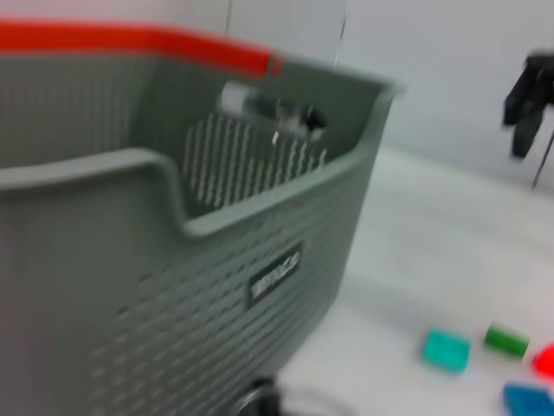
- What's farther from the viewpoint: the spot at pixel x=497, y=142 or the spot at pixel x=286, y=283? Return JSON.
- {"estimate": "spot at pixel x=497, y=142"}
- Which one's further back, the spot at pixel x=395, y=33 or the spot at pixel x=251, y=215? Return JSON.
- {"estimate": "spot at pixel x=395, y=33"}
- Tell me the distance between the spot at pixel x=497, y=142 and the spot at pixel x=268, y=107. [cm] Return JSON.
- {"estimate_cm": 44.0}
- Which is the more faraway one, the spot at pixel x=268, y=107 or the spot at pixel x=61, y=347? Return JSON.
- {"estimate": "spot at pixel x=268, y=107"}
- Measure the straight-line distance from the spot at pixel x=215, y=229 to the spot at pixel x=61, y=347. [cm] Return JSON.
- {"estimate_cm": 6.9}
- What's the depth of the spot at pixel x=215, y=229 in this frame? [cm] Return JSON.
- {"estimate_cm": 21.1}
